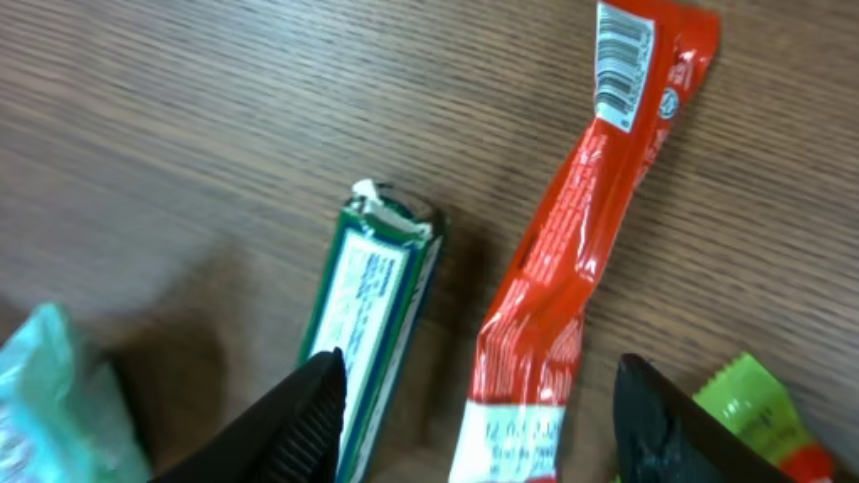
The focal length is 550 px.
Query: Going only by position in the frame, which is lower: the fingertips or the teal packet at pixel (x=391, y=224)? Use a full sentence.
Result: The fingertips are lower in the frame.
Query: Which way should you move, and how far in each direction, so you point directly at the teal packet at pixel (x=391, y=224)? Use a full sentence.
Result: To line the gripper up with the teal packet at pixel (x=391, y=224), it should move 2 centimetres to the left and 0 centimetres up.
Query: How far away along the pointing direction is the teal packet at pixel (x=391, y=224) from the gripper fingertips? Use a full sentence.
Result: The remaining forward travel before the fingers are even with the teal packet at pixel (x=391, y=224) is 5 centimetres.
